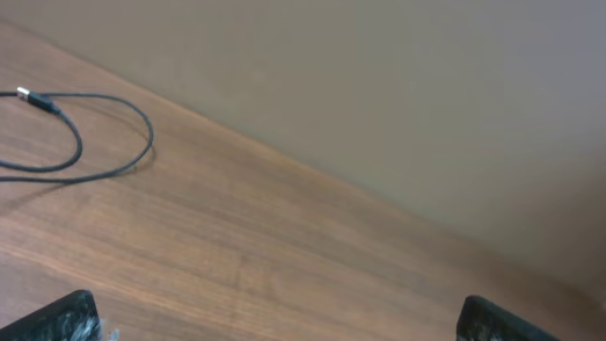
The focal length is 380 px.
| closer to viewer the point at [561, 65] vs the point at [70, 187] | The point at [70, 187]. |
| camera depth of the point at [6, 201] | 11.7 in. |
| farther target (the point at [64, 19], the point at [77, 132]) | The point at [64, 19]. |
| lens-to-point at [318, 131] distance | 25.9 in. |
| distance from camera to the point at [442, 189] | 29.1 in. |
| measured distance the point at [318, 131] to the point at [70, 187] | 16.1 in. |
